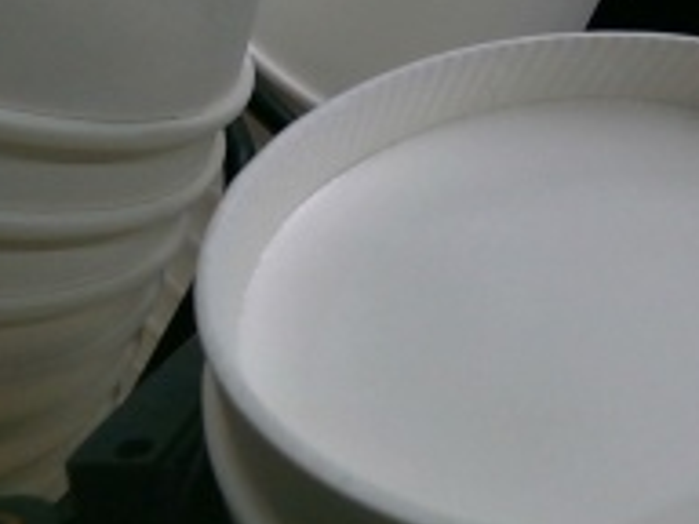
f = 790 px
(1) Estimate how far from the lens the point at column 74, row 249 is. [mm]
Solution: 120
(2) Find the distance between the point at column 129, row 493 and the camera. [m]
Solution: 0.074
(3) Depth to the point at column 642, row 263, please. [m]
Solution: 0.078
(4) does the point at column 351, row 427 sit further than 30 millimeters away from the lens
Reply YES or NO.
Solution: YES.
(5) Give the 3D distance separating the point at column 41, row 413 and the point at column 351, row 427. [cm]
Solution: 8.6
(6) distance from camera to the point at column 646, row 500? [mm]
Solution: 60
